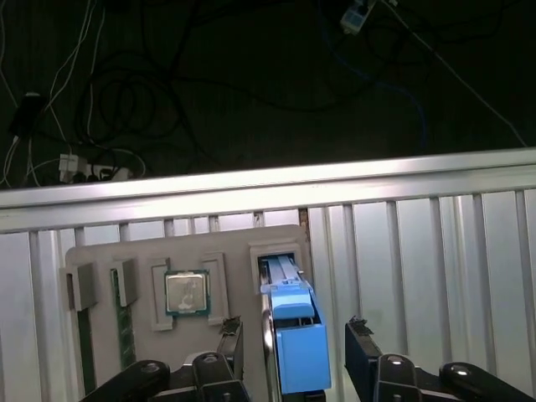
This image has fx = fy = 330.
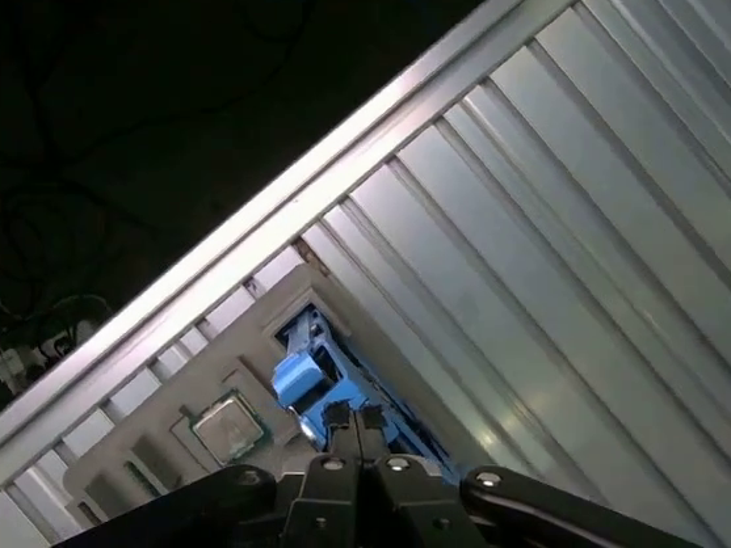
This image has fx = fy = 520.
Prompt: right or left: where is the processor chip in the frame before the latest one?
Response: left

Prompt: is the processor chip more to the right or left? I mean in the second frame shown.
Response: left

